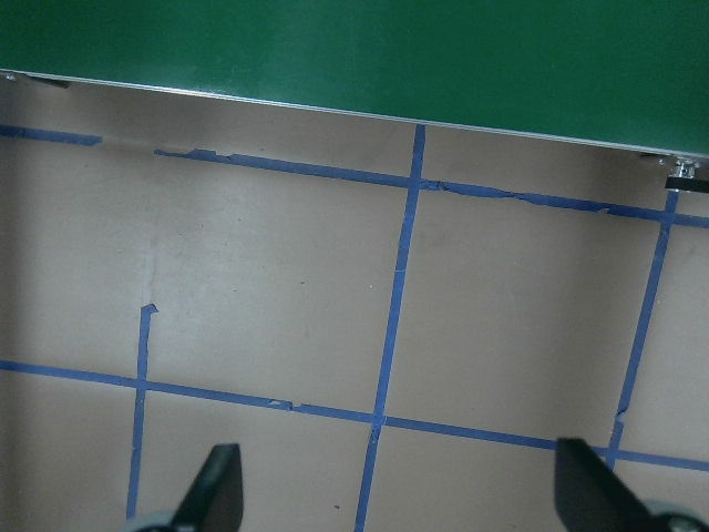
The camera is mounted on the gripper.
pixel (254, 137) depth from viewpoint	49 centimetres
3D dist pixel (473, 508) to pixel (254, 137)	44 centimetres
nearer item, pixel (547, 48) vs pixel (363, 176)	pixel (547, 48)
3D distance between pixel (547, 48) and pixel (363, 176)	19 centimetres
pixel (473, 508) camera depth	54 centimetres
